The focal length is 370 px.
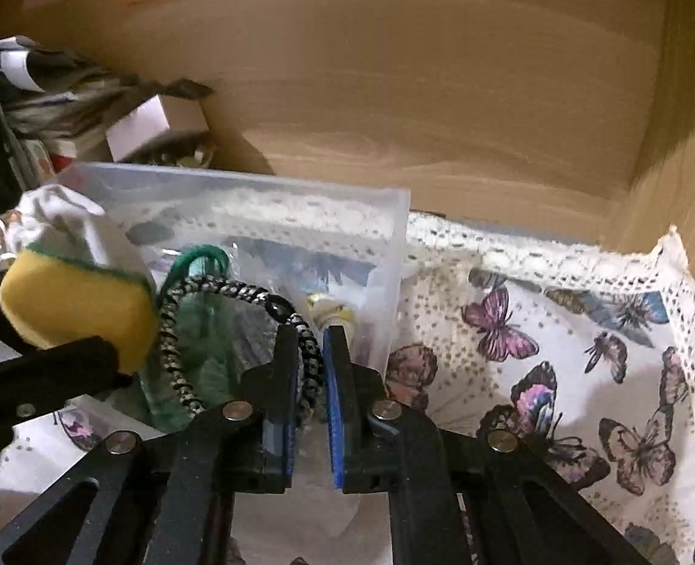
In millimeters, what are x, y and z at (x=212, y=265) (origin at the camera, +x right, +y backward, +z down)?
(-68, -180, -8)

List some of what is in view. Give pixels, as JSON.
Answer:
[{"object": "black-and-white braided cord", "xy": [171, 353]}]

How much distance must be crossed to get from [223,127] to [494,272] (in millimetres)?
281

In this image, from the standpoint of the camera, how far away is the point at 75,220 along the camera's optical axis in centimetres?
13.4

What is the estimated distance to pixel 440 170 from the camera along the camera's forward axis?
0.327 meters

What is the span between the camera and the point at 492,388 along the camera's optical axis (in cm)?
19.0

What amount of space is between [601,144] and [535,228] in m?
0.111

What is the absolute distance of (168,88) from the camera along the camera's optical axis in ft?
0.855

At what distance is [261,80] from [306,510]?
0.328m

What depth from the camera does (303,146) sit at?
33.4 cm

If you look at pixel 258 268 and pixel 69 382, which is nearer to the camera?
pixel 69 382

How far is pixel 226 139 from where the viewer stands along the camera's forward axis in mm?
339

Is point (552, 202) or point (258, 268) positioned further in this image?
point (552, 202)

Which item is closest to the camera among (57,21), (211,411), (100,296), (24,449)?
(211,411)

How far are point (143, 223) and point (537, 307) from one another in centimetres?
30.5

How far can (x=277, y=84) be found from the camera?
0.296 m

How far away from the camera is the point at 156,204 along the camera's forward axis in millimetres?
261

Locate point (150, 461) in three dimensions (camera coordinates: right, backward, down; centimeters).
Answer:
(-4.0, -6.5, 3.9)
